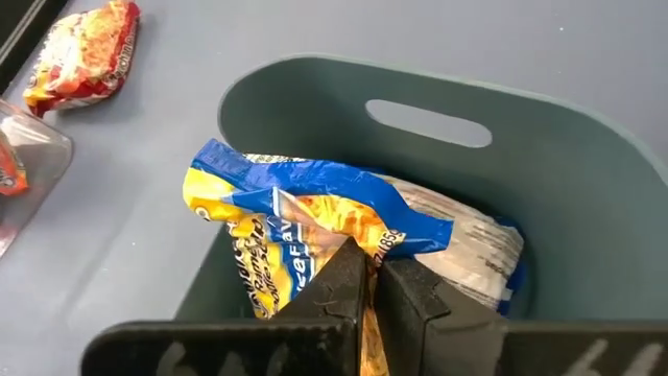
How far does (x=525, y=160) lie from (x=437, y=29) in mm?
185

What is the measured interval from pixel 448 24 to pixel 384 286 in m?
0.27

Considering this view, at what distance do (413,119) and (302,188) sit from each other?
0.576ft

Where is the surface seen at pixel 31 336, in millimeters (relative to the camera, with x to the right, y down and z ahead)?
(-267, 127, 293)

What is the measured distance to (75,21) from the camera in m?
0.38

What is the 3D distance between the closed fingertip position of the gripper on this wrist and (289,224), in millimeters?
29

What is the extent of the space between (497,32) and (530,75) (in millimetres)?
47

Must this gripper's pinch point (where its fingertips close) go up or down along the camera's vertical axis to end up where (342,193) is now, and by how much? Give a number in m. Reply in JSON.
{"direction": "up", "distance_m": 0.018}

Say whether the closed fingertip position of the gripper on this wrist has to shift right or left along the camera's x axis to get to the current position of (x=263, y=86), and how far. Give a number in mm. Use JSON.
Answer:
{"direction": "left", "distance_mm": 45}

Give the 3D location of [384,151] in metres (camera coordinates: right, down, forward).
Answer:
(0.026, -0.022, 0.188)

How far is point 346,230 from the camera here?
0.334 feet

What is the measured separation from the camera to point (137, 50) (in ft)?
1.25

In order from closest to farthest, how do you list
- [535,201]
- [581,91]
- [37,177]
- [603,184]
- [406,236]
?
1. [406,236]
2. [603,184]
3. [535,201]
4. [581,91]
5. [37,177]

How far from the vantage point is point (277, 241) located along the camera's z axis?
0.12m

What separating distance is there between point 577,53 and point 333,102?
7.83 inches

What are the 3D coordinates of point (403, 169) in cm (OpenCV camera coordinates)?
(3.8, -1.2, 19.4)

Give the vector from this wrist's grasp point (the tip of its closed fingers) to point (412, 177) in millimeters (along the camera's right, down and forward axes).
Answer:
(34, -27, 86)

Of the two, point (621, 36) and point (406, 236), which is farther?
point (621, 36)

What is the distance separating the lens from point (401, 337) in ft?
0.24

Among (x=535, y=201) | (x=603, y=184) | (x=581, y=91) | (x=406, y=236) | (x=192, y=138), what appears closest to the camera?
(x=406, y=236)

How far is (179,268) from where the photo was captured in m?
0.28

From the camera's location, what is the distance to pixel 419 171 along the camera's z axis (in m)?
0.19

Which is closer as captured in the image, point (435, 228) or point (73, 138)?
point (435, 228)

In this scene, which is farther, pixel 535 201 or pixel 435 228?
pixel 535 201

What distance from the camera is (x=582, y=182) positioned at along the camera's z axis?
0.417 ft

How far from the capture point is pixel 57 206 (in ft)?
1.10

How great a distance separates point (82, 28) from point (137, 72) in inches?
2.69
